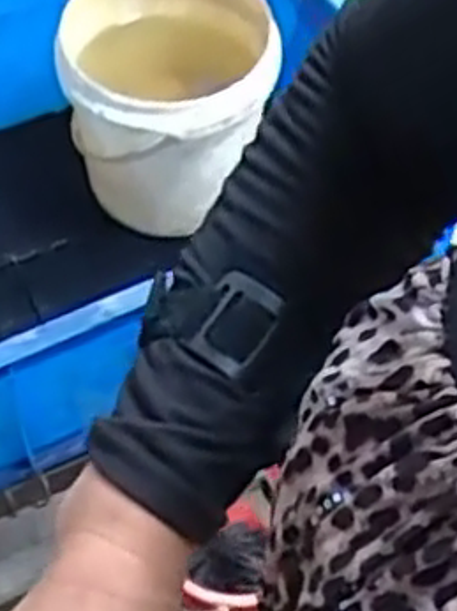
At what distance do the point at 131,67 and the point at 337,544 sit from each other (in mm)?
661

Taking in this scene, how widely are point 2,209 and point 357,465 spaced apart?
26.80 inches

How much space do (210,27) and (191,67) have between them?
0.04m

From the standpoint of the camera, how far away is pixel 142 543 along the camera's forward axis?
0.36 m

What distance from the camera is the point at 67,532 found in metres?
0.37

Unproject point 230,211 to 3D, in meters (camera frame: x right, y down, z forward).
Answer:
(0.000, -0.035, 0.400)

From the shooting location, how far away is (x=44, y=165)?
3.017ft

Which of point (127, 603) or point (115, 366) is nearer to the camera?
point (127, 603)

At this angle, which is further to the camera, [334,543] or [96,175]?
[96,175]

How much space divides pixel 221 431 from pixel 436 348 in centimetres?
12.2

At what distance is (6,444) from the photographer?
695mm

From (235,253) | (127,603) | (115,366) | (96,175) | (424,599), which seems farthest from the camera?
(96,175)

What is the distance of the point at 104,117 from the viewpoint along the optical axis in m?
0.75

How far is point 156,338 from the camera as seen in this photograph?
392 millimetres

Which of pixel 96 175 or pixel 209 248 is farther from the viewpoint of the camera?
pixel 96 175

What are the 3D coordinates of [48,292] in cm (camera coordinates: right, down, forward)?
(-14.6, -1.0, 85.4)

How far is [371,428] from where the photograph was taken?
0.878 ft

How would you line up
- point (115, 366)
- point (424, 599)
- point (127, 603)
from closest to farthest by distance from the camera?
point (424, 599) < point (127, 603) < point (115, 366)

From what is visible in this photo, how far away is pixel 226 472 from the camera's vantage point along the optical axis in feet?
1.23

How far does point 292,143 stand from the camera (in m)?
0.39

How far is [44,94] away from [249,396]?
613 millimetres

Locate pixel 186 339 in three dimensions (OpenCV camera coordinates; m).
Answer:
(-0.016, 0.013, 0.384)

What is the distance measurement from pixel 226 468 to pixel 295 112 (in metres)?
0.14
